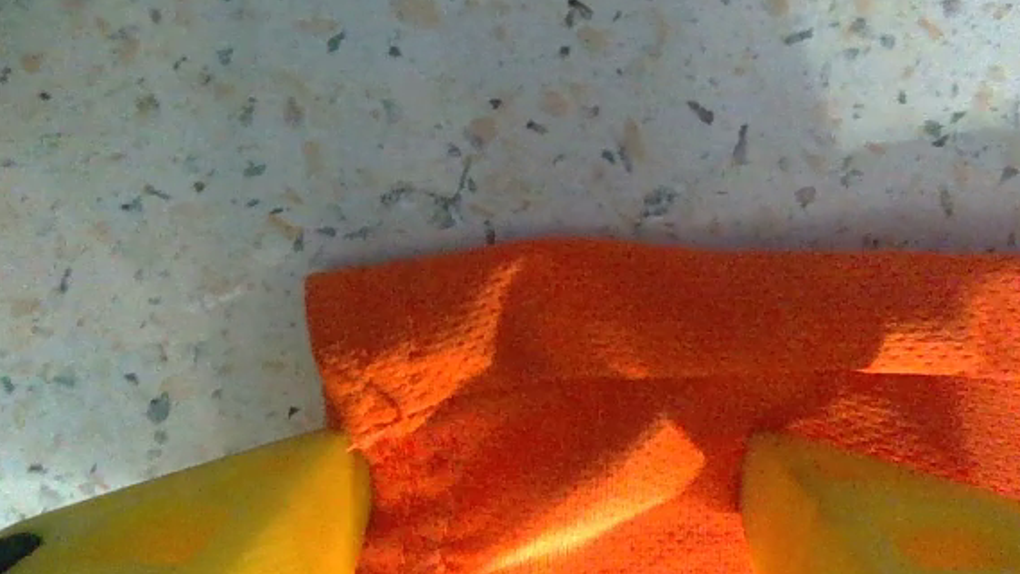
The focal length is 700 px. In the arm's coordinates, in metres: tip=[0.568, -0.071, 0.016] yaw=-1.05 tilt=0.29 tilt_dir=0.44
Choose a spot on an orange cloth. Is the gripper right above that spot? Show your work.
Orange cloth: at (551, 400)
Where the gripper would land: (550, 467)
Offset right in the picture ≈ 0.000 m
Offset up in the picture ≈ 0.010 m
Picture right, in the arm's axes = (cos(yaw), sin(yaw)) = (cos(-1.05), sin(-1.05)) = (0.498, -0.867)
Picture up, in the arm's axes = (-sin(yaw), cos(yaw)) = (0.867, 0.498)
Move = offset right × picture right + offset up × picture up = 0.000 × (0.498, -0.867) + 0.010 × (0.867, 0.498) = (0.009, 0.005) m
Target = tip + move = (0.568, -0.071) + (0.009, 0.005) = (0.577, -0.066) m
Distance to move = √(0.009² + 0.005²) = 0.010 m
Lined up (within 0.02 m)? 0.010 < 0.02, so yes
